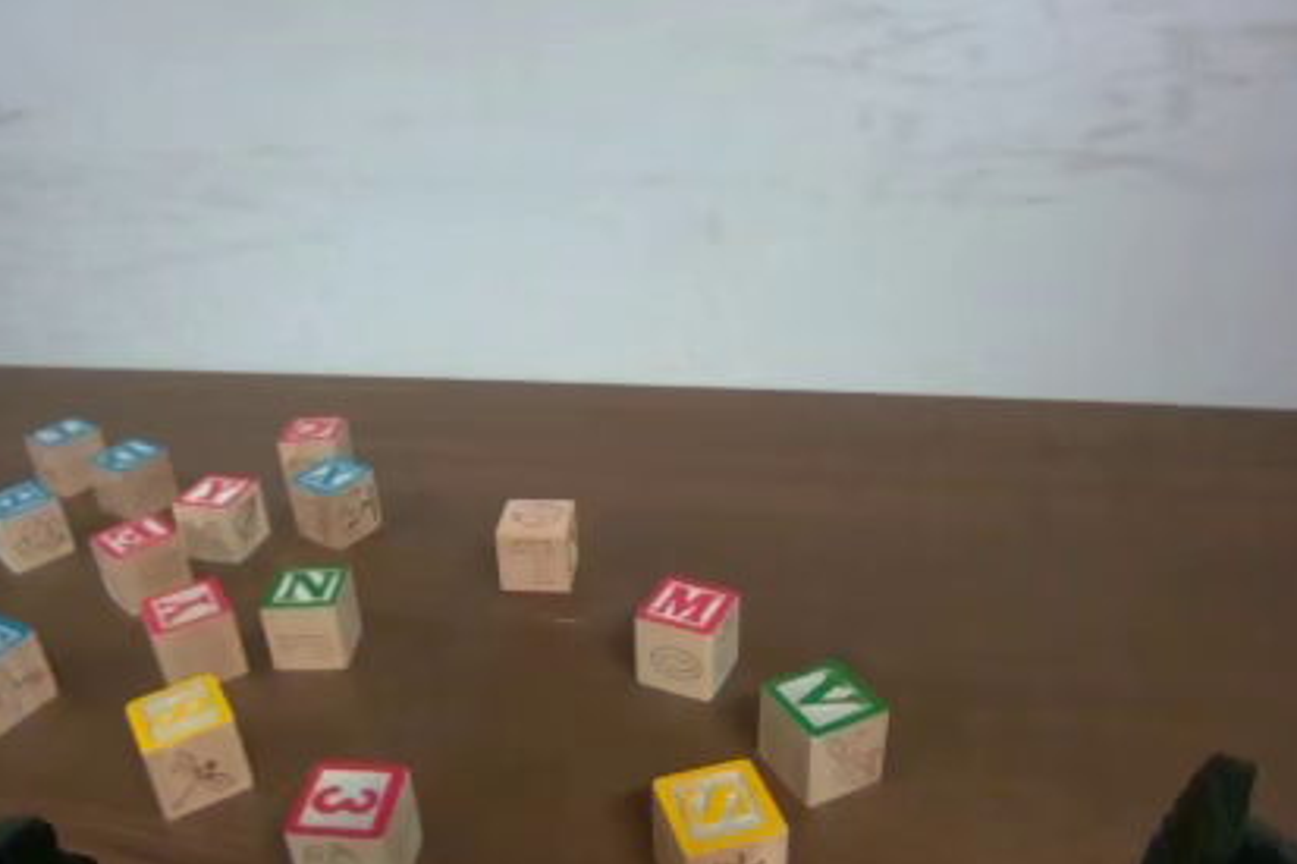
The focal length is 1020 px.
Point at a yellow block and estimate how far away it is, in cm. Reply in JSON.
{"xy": [717, 805], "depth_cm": 28.9}
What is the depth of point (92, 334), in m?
0.712
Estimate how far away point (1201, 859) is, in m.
0.084
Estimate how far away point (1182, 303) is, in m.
0.537
